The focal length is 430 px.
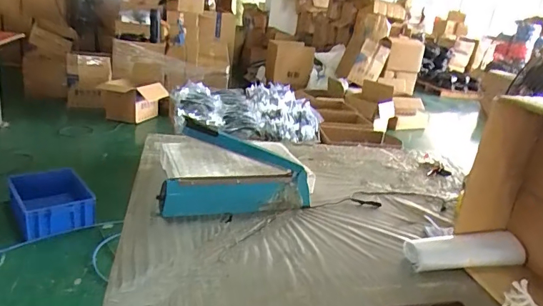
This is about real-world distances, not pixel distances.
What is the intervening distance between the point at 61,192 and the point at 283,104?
1.354m

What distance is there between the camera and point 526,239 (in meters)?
1.000

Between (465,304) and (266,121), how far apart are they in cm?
162.4

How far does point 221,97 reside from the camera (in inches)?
106.63

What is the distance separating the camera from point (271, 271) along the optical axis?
87.2 centimetres

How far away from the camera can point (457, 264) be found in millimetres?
972

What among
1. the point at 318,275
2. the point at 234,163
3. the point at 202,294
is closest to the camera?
the point at 202,294

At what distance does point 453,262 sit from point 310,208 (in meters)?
0.372

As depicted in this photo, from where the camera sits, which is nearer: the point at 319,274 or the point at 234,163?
the point at 319,274

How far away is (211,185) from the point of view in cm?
106.4

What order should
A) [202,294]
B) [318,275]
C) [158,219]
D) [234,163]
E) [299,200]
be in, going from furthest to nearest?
[234,163], [299,200], [158,219], [318,275], [202,294]

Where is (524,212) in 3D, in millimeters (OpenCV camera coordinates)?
(587, 138, 1001)

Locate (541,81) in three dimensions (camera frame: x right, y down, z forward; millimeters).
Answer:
(1359, -357, 2170)

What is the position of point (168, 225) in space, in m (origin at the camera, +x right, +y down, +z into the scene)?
(-0.241, 0.169, 1.009)

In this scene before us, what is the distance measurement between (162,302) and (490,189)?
0.743 metres

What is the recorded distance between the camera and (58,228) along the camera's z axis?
2220 mm

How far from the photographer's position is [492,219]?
1018 mm

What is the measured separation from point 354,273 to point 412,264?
0.156 metres

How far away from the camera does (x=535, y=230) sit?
3.227 feet

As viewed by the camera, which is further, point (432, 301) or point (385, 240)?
point (385, 240)

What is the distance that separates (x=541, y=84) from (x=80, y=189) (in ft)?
8.093

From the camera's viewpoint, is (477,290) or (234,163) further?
(234,163)

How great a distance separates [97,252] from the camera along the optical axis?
2.126 metres
